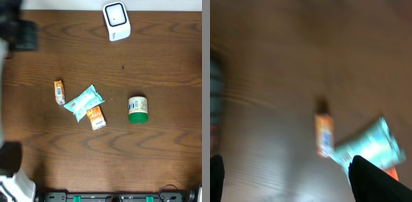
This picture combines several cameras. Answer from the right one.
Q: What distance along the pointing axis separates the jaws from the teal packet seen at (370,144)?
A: Estimated 23.5 centimeters.
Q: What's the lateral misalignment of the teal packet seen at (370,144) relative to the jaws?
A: About 18.3 centimeters right.
